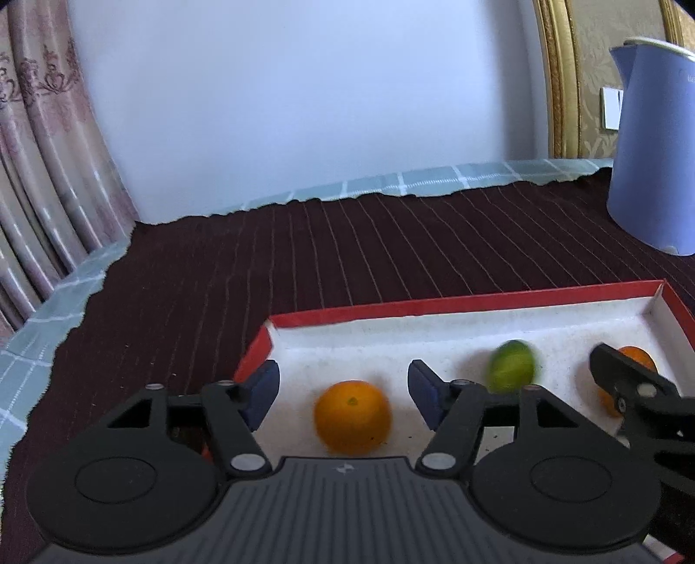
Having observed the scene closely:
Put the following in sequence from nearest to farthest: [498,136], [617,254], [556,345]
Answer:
[556,345] < [617,254] < [498,136]

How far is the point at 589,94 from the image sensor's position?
0.41 metres

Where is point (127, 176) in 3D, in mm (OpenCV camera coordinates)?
(-698, -362, 824)

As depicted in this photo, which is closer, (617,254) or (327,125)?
(617,254)

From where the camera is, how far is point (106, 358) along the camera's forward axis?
279mm

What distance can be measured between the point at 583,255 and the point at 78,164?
1.22 metres

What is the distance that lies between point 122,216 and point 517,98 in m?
1.20

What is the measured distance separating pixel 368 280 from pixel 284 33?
62.0 centimetres

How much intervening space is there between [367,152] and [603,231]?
550mm

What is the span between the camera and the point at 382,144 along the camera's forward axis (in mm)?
680

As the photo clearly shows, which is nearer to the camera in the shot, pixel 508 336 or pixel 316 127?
pixel 508 336

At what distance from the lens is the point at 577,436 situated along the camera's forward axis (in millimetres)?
58

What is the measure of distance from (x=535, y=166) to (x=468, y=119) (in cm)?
24.5

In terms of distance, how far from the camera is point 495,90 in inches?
21.42

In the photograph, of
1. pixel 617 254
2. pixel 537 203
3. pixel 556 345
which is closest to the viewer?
pixel 556 345

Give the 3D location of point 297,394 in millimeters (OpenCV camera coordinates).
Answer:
(-31, 70, 206)

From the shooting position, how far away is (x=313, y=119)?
667mm

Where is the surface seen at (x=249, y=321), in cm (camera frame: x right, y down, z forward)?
(-8.5, 2.9, 28.0)

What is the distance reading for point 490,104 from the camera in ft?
1.86

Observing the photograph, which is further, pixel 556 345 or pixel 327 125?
pixel 327 125

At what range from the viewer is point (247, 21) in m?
0.52

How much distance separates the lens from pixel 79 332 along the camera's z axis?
32.9 cm

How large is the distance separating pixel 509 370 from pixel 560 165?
446 mm
